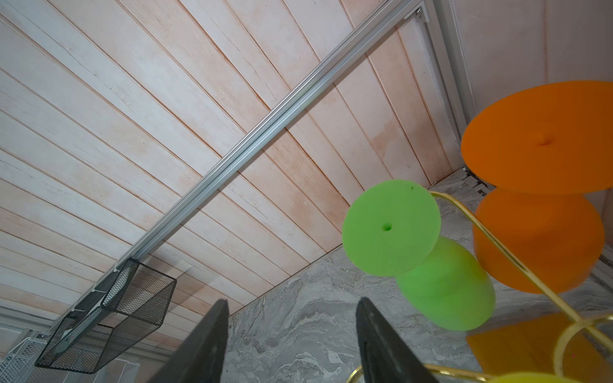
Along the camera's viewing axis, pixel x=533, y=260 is 16.6 centimetres out.
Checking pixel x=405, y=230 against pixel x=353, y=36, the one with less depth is pixel x=405, y=230.
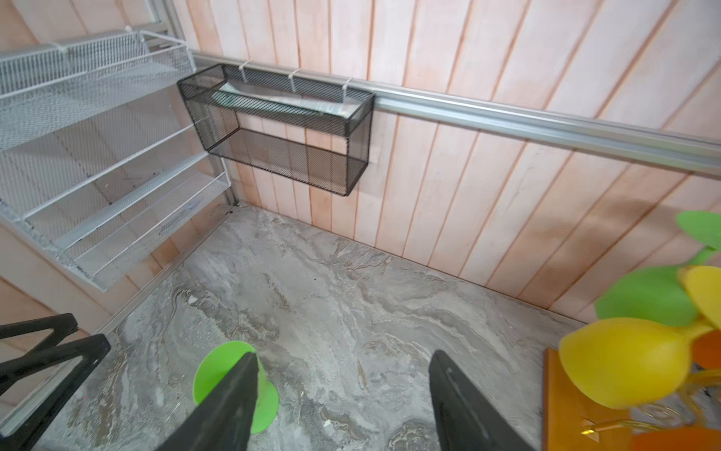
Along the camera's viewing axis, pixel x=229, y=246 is 68.8 centimetres out.
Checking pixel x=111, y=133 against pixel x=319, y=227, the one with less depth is pixel x=111, y=133.
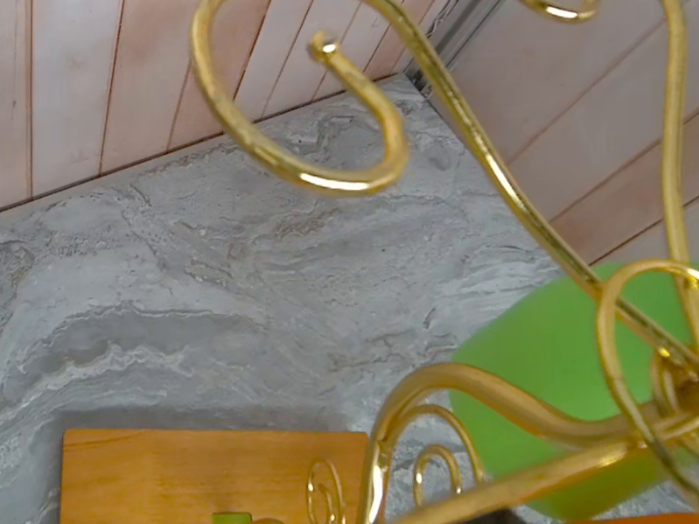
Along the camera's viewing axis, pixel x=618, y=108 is 65.2 centimetres out.
